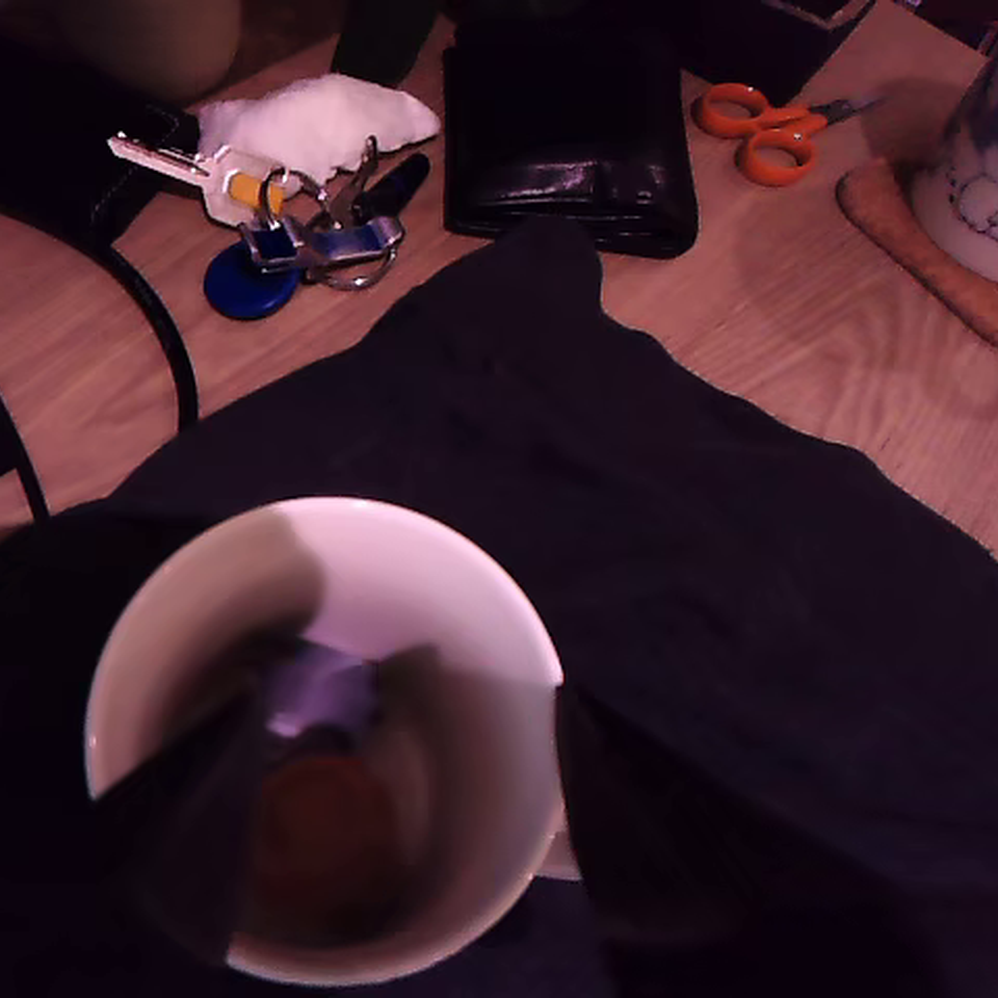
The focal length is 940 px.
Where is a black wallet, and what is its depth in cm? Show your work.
Position in the image: (562, 123)
Opposite edges: (445, 140), (687, 140)
Apparent size = 687 - 445 = 242 px
Physical size: about 8.5 cm
Depth = focal length * physical size / apparent size = 940 * 8.5 / 242 = 33.0 cm
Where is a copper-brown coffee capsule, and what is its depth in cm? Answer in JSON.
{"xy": [319, 830], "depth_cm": 21.6}
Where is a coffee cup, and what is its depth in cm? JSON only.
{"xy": [404, 572], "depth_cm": 18.3}
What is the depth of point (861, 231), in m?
0.36
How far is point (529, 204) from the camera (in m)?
0.31
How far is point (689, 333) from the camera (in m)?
0.32
